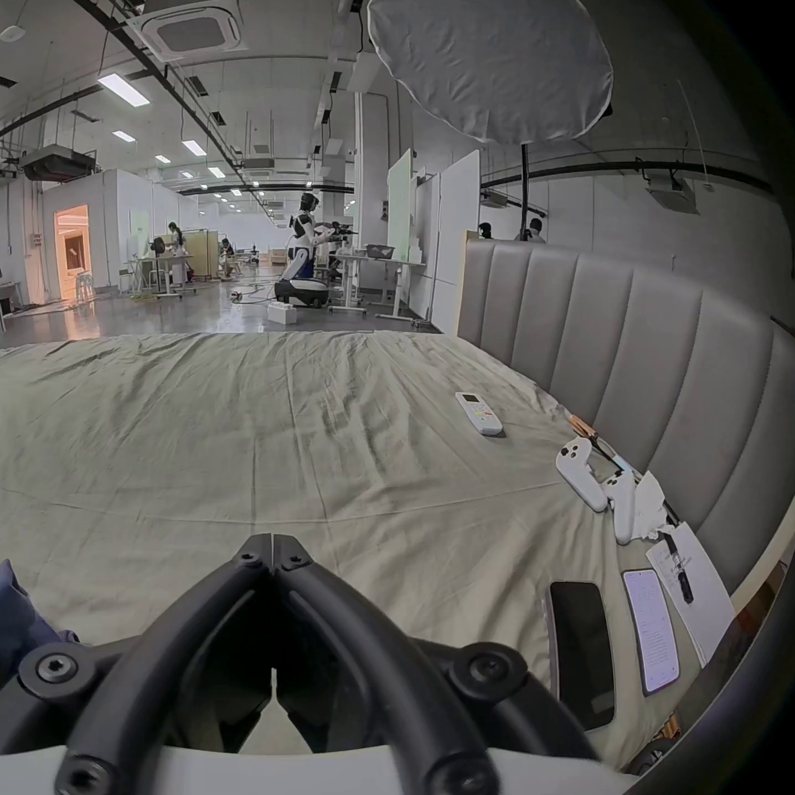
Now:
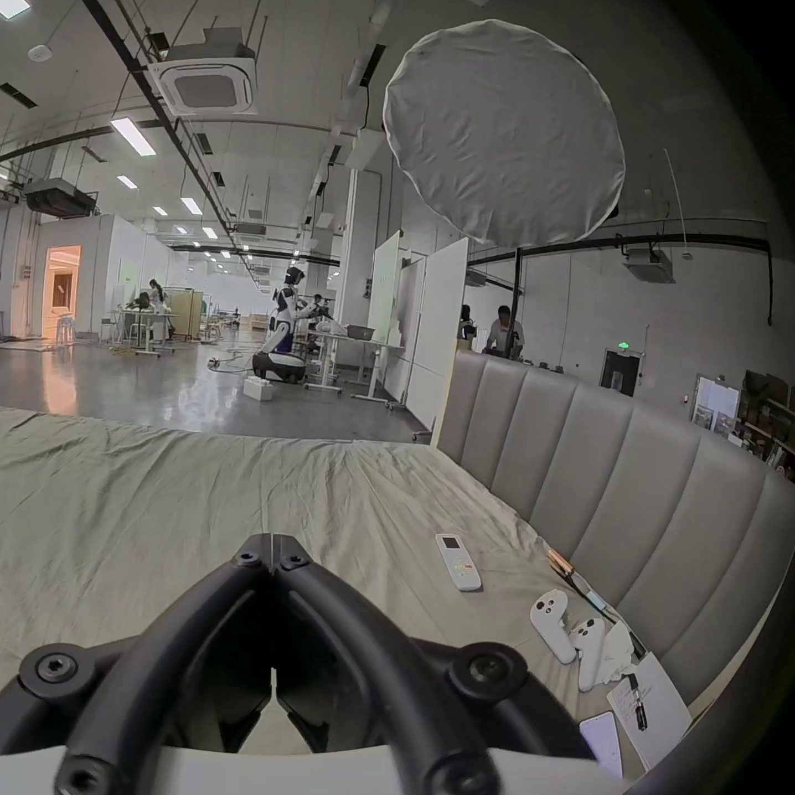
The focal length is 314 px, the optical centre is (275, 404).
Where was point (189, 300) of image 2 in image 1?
[204, 240]
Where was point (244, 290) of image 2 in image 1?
[260, 227]
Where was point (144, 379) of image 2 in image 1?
[168, 319]
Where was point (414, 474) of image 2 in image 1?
[434, 352]
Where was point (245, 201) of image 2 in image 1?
[249, 137]
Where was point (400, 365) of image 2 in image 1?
[423, 283]
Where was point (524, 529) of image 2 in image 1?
[544, 397]
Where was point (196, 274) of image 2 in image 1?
[209, 216]
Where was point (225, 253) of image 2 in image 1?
[235, 191]
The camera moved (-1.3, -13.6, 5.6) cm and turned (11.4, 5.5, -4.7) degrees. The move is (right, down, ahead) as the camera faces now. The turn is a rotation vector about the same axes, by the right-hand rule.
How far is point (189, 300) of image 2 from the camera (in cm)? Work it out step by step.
Match in image 1: (204, 240)
Lens distortion: too large to triangulate
Estimated depth ≈ 655.5 cm
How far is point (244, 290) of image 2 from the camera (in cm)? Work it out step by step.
Match in image 1: (260, 227)
Lens distortion: too large to triangulate
Estimated depth ≈ 670.6 cm
